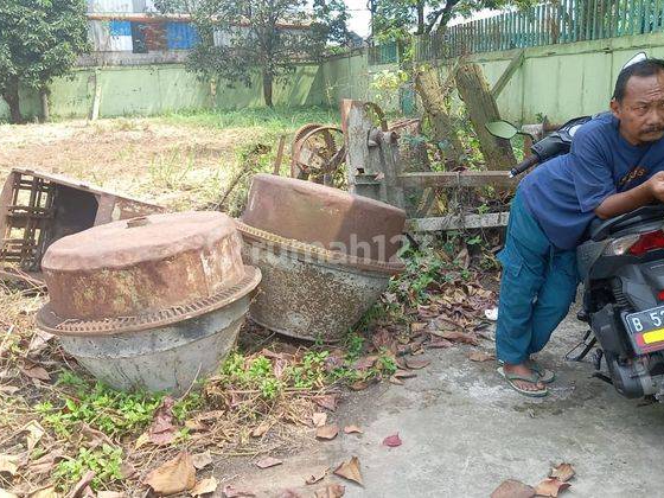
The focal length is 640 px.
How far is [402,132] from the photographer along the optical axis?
5.51 meters

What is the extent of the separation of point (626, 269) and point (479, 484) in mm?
1036

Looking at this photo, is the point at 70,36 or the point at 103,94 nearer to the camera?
the point at 70,36

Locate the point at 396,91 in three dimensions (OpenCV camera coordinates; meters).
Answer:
(1.07, -2.60, 10.58)

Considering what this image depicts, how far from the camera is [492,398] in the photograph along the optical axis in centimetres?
312

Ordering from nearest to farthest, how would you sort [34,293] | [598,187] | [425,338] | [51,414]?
[598,187]
[51,414]
[425,338]
[34,293]

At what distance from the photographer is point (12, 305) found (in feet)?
14.3

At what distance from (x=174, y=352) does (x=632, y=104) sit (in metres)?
2.21

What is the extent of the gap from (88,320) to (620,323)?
90.5 inches

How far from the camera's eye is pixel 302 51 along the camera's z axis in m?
23.5

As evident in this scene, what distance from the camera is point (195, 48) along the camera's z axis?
903 inches

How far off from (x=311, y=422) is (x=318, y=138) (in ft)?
11.7

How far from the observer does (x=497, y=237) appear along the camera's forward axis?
4.95 metres

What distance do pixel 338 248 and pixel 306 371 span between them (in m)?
0.69

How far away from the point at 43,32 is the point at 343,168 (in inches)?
674

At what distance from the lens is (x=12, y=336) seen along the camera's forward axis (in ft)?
12.6

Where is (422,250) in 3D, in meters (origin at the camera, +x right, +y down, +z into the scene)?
(0.69, 0.01, 4.85)

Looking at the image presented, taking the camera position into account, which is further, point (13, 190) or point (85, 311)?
point (13, 190)

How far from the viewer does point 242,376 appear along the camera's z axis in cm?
324

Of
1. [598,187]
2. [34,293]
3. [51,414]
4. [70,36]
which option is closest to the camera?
[598,187]

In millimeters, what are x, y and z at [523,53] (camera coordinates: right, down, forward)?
(3572, -3641, 11983)

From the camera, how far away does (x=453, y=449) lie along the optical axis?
106 inches
